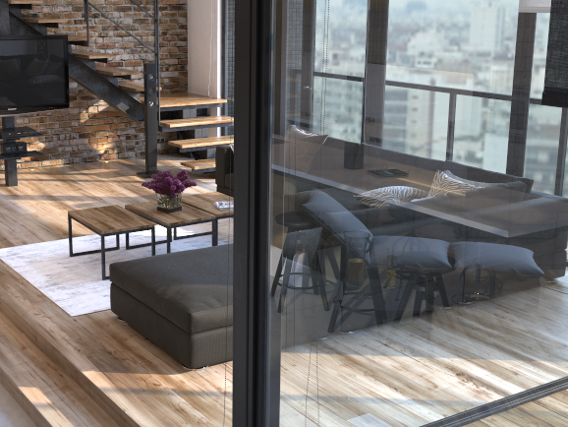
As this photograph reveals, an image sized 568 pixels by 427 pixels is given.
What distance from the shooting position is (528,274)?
86.9 inches

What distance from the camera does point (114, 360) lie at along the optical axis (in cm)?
464

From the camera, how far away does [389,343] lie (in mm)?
2668

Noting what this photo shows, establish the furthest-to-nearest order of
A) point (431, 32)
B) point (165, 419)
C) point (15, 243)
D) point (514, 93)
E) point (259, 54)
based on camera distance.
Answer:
point (15, 243)
point (165, 419)
point (259, 54)
point (431, 32)
point (514, 93)

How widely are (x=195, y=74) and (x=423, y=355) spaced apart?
325 inches

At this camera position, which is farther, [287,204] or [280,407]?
[280,407]

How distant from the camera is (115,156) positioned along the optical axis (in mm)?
10207

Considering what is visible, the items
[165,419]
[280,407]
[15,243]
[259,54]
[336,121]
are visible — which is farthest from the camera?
[15,243]

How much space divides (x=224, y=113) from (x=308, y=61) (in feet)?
24.1

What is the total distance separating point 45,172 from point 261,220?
22.3 feet

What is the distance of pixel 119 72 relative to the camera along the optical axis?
9.05 m

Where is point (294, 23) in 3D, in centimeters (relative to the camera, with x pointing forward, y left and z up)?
(284, -3, 62)

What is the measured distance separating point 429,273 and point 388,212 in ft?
0.74

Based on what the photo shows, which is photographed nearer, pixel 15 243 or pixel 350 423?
pixel 350 423

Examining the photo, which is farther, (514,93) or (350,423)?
(350,423)

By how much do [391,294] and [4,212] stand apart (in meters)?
5.81

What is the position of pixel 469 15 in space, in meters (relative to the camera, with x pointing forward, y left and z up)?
(2.25, -0.47, 0.50)

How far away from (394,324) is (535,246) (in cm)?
59

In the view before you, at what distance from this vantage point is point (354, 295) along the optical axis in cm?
278

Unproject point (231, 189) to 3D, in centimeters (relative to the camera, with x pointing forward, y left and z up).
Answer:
(776, 47, 22)

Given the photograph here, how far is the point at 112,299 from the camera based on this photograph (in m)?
5.20

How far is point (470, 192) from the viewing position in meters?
2.33

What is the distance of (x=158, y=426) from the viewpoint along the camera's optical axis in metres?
3.96
